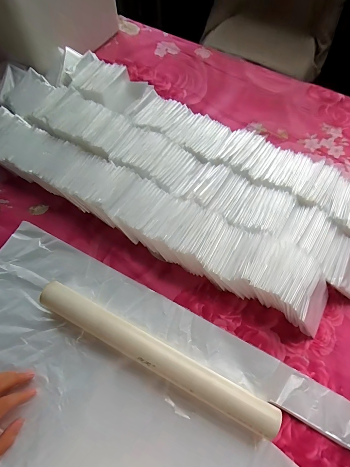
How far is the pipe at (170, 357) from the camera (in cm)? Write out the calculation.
Opposite edges: (43, 288), (279, 428)
True size ≈ 38.5 cm
Apparent size = sqrt((279 - 43)^2 + (428 - 288)^2) = 274 px
Focal length ≈ 260 px
Distance = focal length * true size / apparent size = 260 * 38.5 / 274 = 36.5 cm
